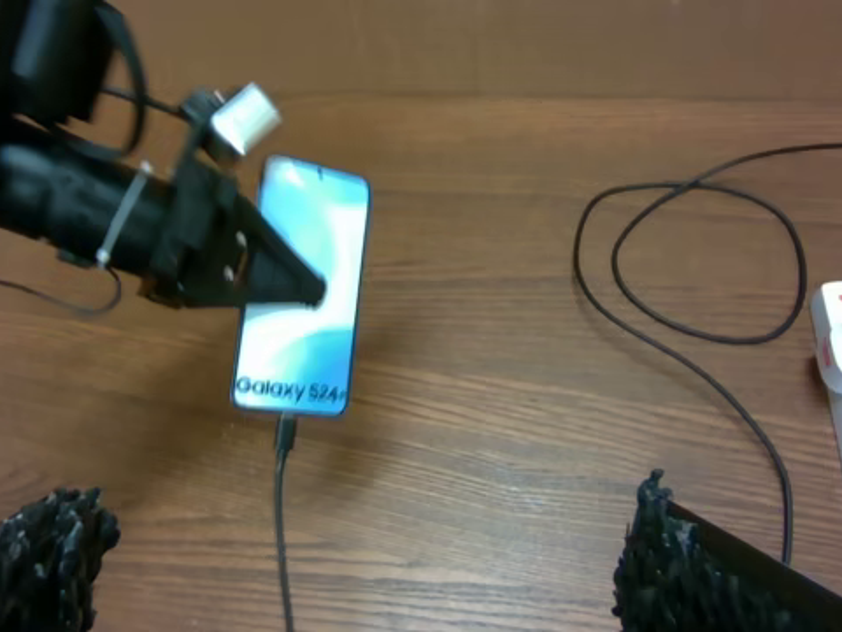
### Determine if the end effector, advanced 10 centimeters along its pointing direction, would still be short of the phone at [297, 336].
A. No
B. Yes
B.

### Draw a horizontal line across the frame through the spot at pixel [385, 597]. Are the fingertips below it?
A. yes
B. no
B.

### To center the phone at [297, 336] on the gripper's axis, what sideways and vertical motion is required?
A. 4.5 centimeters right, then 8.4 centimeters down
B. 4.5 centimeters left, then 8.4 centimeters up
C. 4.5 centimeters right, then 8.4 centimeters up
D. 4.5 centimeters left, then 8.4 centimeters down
D.

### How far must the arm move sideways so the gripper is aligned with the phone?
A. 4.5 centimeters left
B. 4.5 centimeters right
A.

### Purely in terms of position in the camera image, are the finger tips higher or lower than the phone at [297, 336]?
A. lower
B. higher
A.

